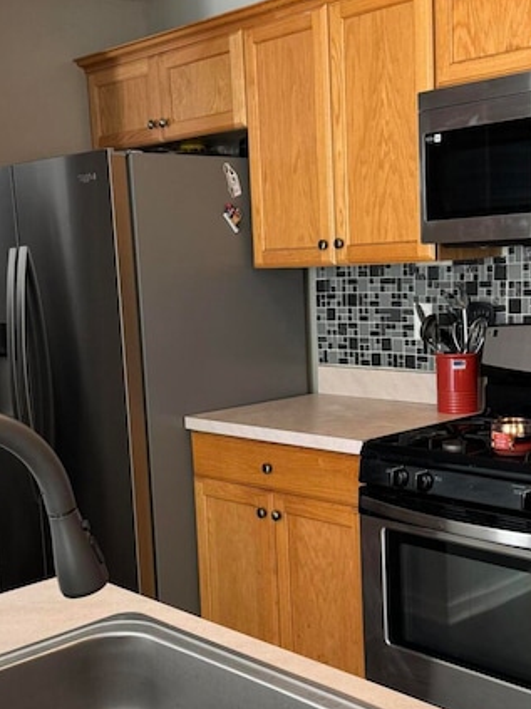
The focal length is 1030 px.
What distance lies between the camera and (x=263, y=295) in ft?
11.4

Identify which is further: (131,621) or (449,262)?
(449,262)

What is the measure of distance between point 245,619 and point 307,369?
0.94m

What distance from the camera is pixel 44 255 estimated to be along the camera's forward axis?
10.5 feet

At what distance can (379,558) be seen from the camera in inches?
105

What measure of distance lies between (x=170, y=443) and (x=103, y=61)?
1.57 metres

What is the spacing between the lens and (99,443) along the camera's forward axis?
10.3 ft

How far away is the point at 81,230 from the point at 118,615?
1786mm

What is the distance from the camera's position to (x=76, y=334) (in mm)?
3154

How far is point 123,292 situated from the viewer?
10.1 feet

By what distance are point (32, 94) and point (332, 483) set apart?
2.01 meters

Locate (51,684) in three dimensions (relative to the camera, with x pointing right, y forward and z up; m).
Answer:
(-0.30, 1.42, -0.46)

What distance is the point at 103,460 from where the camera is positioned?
3.15 metres

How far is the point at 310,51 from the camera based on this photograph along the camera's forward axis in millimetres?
3128

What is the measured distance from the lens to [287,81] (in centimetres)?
321

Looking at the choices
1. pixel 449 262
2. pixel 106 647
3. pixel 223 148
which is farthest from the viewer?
pixel 223 148

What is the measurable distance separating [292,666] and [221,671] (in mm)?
97

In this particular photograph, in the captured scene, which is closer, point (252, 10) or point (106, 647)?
point (106, 647)

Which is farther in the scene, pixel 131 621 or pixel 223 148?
pixel 223 148

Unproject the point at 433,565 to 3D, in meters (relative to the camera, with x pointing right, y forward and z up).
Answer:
(0.42, 2.54, -0.52)

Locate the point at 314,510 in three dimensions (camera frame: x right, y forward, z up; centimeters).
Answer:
(14, 290, -44)

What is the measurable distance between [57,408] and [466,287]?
52.2 inches

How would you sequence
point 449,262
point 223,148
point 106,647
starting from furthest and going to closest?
point 223,148 → point 449,262 → point 106,647
